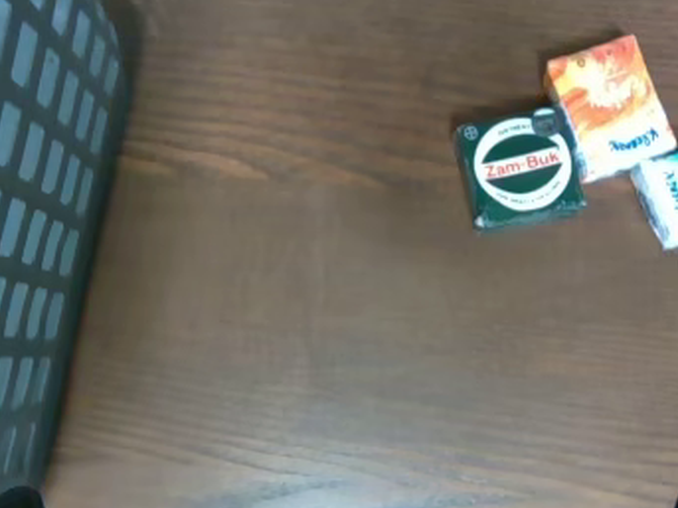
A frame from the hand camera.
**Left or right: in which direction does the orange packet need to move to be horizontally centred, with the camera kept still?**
left

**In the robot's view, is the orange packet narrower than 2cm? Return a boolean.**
false

